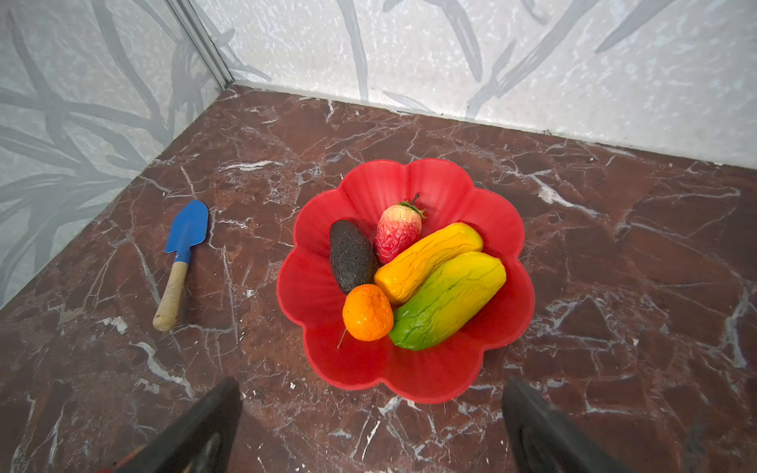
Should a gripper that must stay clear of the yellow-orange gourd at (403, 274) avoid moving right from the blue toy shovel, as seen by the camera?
Yes
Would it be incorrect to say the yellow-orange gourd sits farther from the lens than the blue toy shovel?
Yes
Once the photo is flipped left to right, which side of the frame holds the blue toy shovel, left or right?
Right
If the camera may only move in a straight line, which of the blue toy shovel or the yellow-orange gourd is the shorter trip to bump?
The yellow-orange gourd
